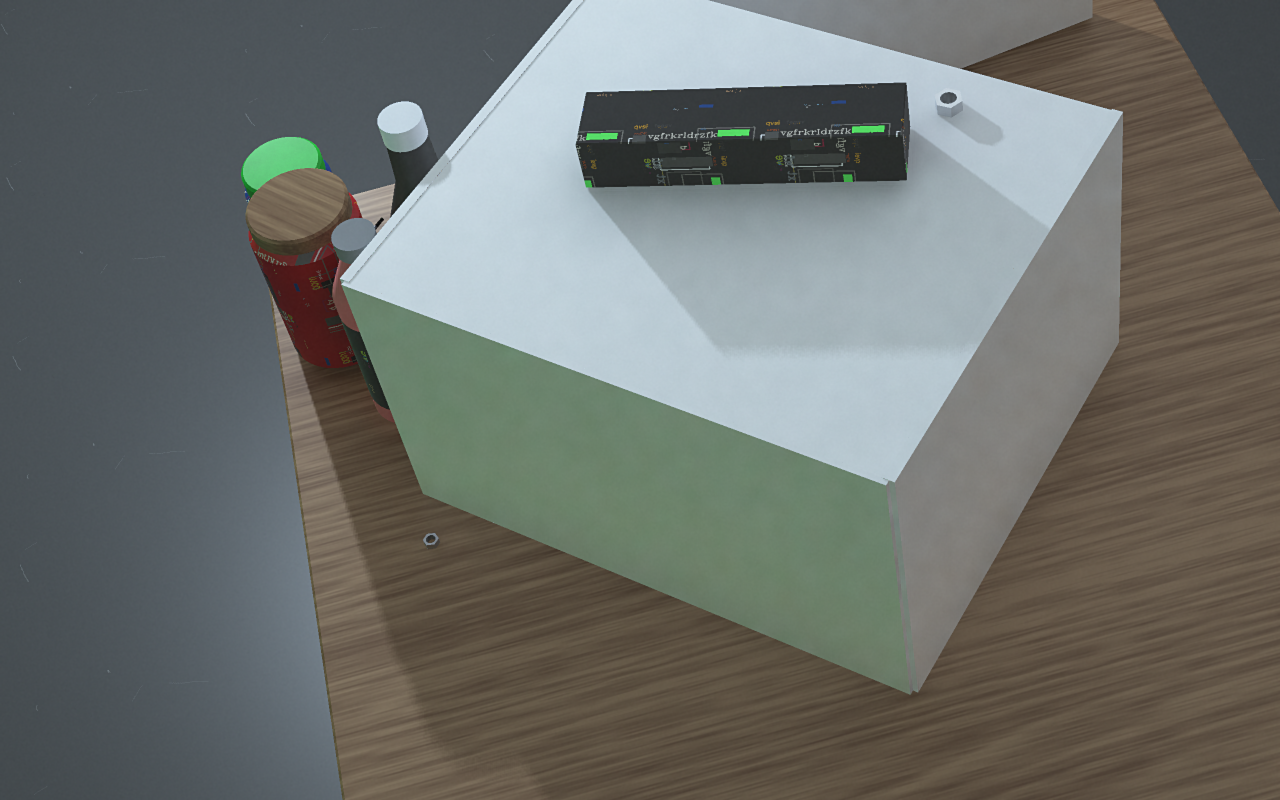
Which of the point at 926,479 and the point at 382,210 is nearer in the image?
the point at 926,479

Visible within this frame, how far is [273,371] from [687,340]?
1338 mm

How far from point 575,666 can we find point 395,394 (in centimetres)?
21.3

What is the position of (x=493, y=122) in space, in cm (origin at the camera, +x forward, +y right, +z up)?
(142.3, -9.6, 18.1)

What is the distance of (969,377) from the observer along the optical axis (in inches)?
48.97

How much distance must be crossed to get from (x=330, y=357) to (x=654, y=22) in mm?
348

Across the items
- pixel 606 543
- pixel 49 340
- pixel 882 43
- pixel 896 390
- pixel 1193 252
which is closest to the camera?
pixel 896 390

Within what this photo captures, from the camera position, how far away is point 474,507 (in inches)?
58.68

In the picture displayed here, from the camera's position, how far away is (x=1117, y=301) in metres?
1.469

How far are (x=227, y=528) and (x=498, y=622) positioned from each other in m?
1.025

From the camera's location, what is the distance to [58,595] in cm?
237.7

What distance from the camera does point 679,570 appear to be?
139.7cm

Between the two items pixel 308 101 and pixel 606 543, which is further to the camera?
pixel 308 101

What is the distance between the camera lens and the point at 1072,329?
139.6 centimetres

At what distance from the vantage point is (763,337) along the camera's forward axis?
1.270m

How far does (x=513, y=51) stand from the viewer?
282.6cm

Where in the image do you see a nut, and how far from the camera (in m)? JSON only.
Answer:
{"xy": [950, 107], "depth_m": 1.353}

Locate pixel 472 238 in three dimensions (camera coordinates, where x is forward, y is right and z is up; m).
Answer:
(1.359, -0.105, 0.101)
